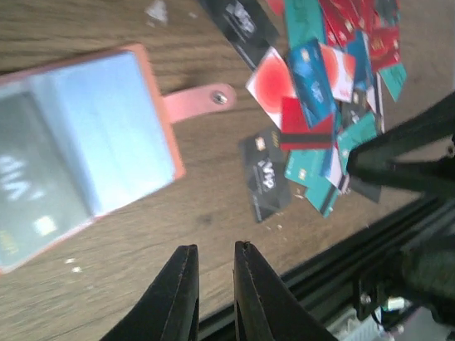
The Euclidean distance from the gripper fingertips to the teal card at column 305, row 25 is 30 cm.
